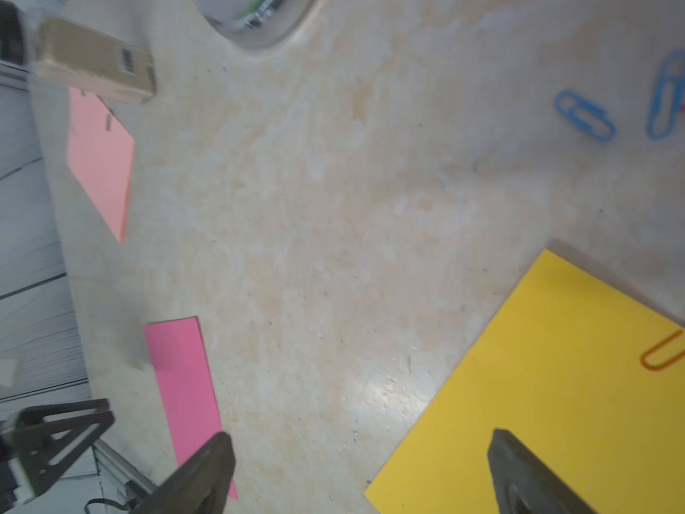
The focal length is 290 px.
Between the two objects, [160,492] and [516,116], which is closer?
[160,492]

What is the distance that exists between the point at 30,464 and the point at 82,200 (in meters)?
0.370

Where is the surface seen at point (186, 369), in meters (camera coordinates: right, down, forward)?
(-0.193, 0.133, 0.370)

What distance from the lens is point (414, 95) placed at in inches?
6.41

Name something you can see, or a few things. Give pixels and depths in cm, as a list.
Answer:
- red paperclip (680, 345): 10.5 cm

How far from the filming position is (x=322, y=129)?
0.668ft

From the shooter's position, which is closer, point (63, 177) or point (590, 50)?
point (590, 50)

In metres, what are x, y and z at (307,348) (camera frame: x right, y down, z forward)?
(-0.027, 0.071, 0.236)

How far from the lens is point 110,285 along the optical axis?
0.490 meters

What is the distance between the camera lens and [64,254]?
61.8 cm

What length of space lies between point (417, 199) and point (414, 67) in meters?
0.066

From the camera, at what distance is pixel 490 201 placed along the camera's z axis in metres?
0.144

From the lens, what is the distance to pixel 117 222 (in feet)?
1.434

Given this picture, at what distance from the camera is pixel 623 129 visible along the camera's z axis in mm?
112

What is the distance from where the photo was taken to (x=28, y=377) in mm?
594

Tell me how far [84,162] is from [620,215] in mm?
641

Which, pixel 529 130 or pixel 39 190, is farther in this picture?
pixel 39 190

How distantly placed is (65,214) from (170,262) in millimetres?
382
